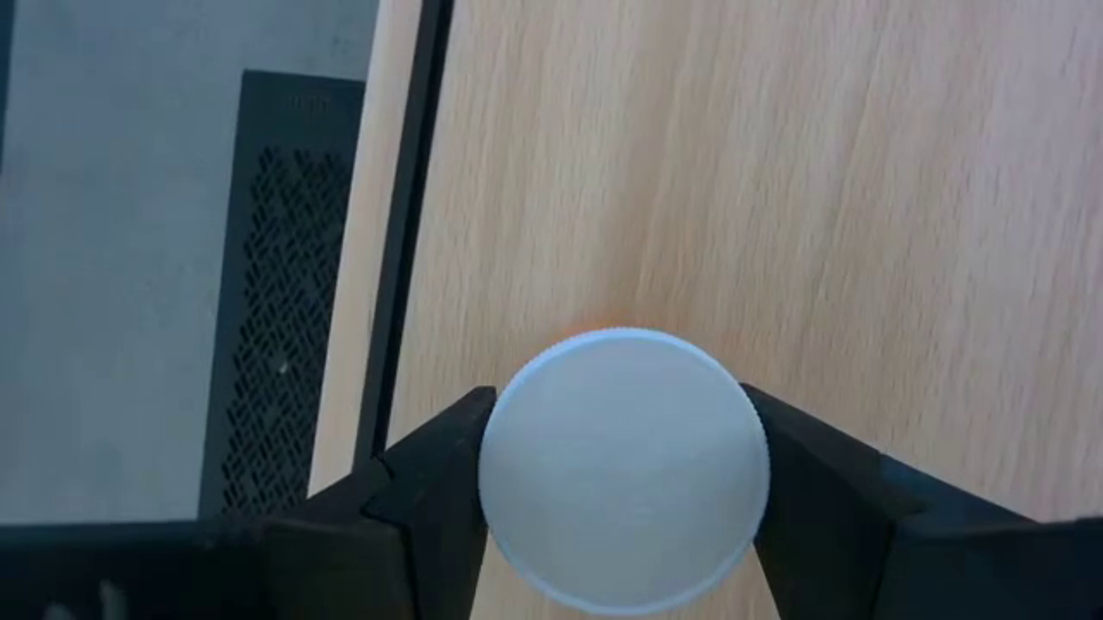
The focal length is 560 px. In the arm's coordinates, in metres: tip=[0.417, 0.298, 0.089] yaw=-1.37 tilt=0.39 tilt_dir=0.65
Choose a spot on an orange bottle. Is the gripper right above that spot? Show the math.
Orange bottle: at (621, 446)
Spot straight below the gripper: (608, 412)
Gap right in the image ~ 0.004 m
Gap up in the image ~ -0.001 m
Image right, in the arm's axes = (cos(yaw), sin(yaw)) = (cos(-1.37), sin(-1.37)) = (0.199, -0.980)
Image up, in the arm's axes = (-sin(yaw), cos(yaw)) = (0.980, 0.199)
Move = gap right * image right + gap up * image up = 0.004 * (0.199, -0.980) + (-0.001) * (0.980, 0.199) = (0.000, -0.004) m
New position = tip + move = (0.417, 0.298) + (0.000, -0.004) = (0.417, 0.294) m
Length of the move = sqrt(0.000**2 + (-0.004)**2) = 0.004 m
Lined up (within 0.02 m)? 0.004 < 0.02, so yes
